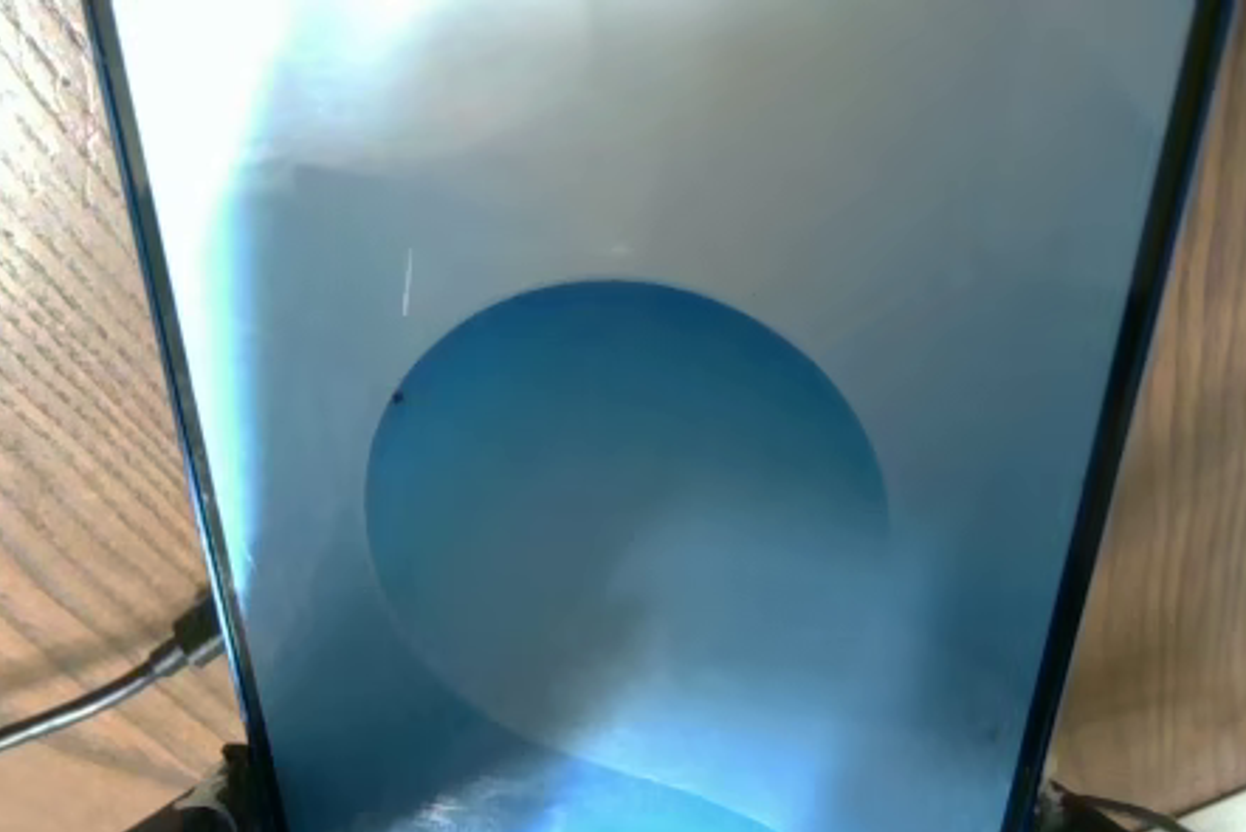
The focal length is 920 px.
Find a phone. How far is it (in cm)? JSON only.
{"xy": [655, 286], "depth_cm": 7.0}
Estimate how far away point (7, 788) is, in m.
0.219
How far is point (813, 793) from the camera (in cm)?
8.7
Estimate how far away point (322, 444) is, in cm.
7.6
